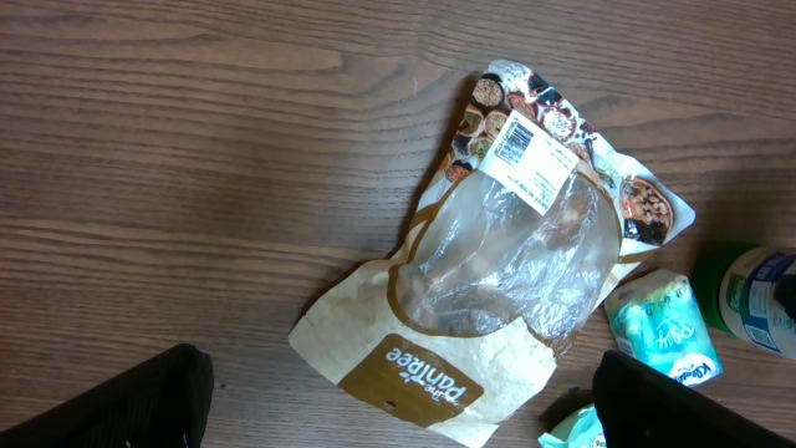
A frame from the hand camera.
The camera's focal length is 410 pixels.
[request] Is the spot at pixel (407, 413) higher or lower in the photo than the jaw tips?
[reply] lower
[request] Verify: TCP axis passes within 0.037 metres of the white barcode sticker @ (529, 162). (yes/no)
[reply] no
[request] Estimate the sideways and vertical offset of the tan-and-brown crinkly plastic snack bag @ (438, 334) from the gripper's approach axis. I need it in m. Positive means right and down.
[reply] (0.022, 0.080)
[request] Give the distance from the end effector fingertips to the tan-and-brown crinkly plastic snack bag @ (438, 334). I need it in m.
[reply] 0.133
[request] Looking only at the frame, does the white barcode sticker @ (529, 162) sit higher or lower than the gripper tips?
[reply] higher
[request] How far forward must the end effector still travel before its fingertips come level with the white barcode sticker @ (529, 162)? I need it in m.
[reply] 0.143
